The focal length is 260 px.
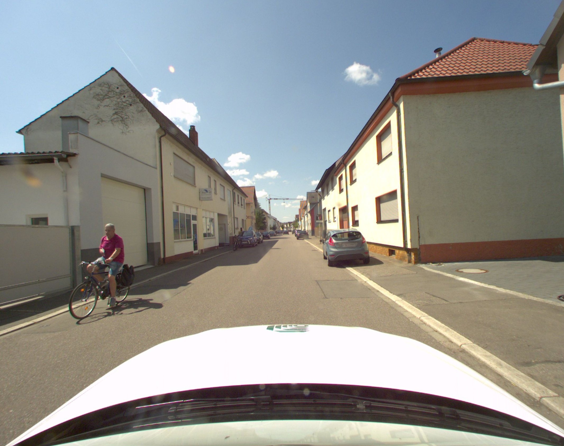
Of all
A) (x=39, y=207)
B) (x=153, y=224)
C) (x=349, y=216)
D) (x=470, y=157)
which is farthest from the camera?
(x=349, y=216)

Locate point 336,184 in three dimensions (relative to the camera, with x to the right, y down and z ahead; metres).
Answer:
(5.06, -3.47, 23.81)

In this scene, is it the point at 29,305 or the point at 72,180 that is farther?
the point at 72,180

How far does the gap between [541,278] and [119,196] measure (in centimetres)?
1373

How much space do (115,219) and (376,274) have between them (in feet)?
32.6

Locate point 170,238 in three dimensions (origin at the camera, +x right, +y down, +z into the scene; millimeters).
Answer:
(-6144, 830, 14204)

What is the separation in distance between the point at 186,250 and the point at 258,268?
26.8 ft

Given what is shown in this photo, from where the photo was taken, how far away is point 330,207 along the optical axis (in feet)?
93.1

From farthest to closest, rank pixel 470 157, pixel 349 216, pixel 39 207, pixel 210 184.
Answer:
pixel 210 184
pixel 349 216
pixel 470 157
pixel 39 207

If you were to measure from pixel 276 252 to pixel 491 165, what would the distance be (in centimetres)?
1184

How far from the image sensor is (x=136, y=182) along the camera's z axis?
11234mm

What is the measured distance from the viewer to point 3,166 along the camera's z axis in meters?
8.36

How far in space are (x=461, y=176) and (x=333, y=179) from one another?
1632 centimetres

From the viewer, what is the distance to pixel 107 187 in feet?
32.5

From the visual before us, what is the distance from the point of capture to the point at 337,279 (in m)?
7.71

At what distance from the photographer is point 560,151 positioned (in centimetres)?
414

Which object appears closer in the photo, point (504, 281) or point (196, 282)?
point (504, 281)

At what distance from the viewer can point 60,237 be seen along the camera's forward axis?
744 cm

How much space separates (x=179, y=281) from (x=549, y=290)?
368 inches

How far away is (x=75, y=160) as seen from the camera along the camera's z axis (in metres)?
8.12

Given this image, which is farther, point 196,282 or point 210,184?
point 210,184

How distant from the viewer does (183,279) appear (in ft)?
28.1

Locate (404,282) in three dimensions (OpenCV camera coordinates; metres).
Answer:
(3.16, 1.52, 6.57)
